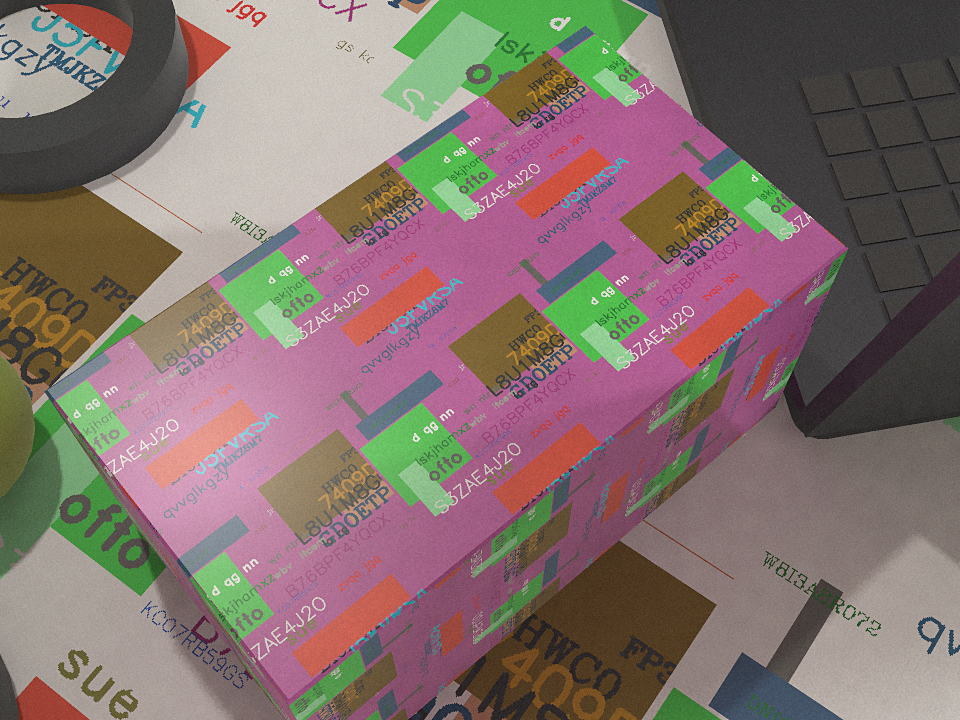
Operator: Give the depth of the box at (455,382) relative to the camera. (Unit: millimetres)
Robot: 318
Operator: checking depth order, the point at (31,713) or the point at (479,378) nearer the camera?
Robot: point at (479,378)
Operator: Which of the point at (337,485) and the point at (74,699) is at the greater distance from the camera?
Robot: point at (74,699)
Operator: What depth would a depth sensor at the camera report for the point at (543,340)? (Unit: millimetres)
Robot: 324
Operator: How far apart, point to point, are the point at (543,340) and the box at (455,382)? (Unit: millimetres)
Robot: 25
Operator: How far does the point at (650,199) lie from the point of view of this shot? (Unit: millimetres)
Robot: 344
